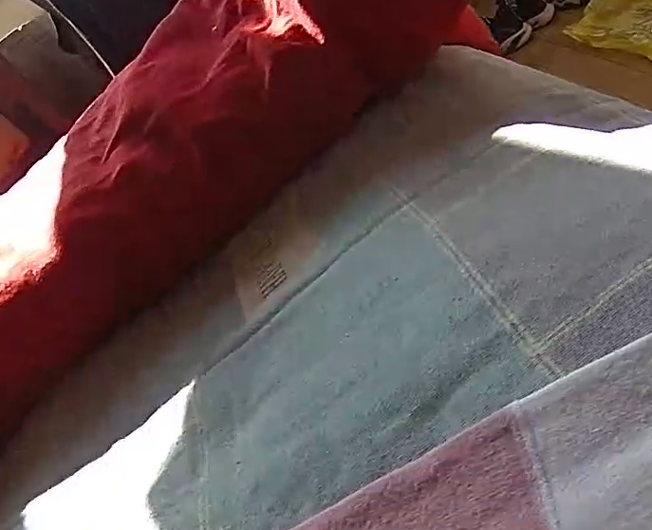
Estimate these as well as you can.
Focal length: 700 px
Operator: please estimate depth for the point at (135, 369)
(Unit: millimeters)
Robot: 560 mm
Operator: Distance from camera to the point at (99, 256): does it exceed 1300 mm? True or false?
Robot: false
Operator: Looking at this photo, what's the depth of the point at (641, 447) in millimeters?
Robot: 225 mm
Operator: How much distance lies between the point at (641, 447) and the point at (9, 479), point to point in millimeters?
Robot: 546 mm
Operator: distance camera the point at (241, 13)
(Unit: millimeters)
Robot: 678 mm
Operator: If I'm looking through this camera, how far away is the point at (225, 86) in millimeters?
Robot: 617 mm
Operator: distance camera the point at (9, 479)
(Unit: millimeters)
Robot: 575 mm
